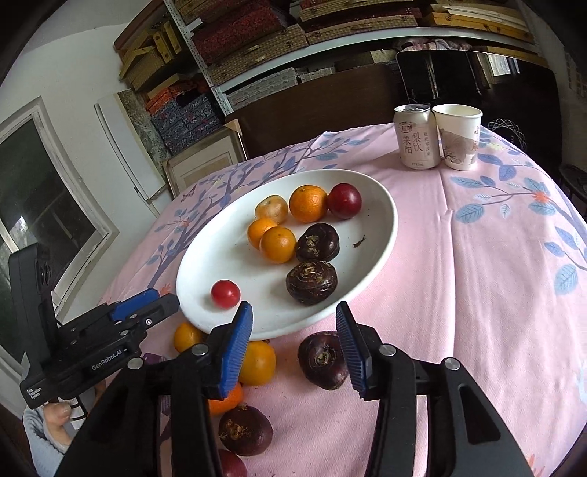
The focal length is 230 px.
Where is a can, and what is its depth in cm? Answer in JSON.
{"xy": [414, 121], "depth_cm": 23.1}
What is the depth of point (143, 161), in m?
1.180
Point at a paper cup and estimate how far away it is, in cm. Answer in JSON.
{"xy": [457, 121], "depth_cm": 19.0}
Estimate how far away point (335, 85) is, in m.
0.818
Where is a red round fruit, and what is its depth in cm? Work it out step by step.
Position in the image: (345, 201)
Edge pixels: (332, 189), (356, 213)
Apparent span = sqrt((356 - 332)**2 + (213 - 189)**2) = 34 px
Real span ~ 3.7 cm
Depth = focal length * real span / apparent span = 230 * 3.7 / 34 = 25.0 cm
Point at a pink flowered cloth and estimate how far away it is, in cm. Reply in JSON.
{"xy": [481, 280], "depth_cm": 13.6}
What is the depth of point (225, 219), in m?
0.324
